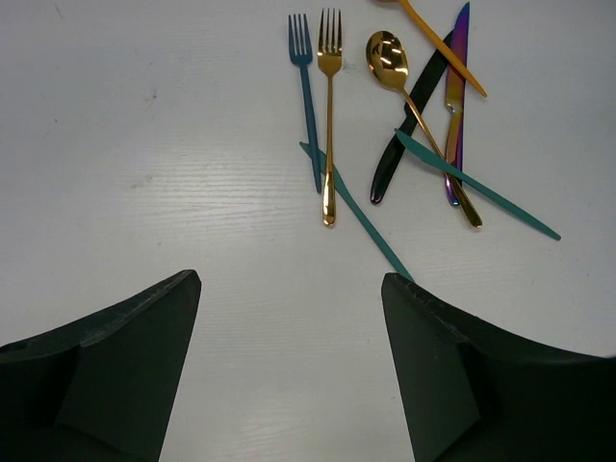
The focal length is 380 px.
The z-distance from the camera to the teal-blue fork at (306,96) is 36.3 centimeters.
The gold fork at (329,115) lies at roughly 36.2 centimeters from the camera.
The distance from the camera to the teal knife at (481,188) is 35.1 centimeters.
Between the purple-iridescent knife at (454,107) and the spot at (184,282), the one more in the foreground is the spot at (184,282).
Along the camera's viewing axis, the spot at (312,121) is 35.9 centimeters out.
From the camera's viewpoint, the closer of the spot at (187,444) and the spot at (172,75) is the spot at (187,444).
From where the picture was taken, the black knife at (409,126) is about 36.1 centimeters away.
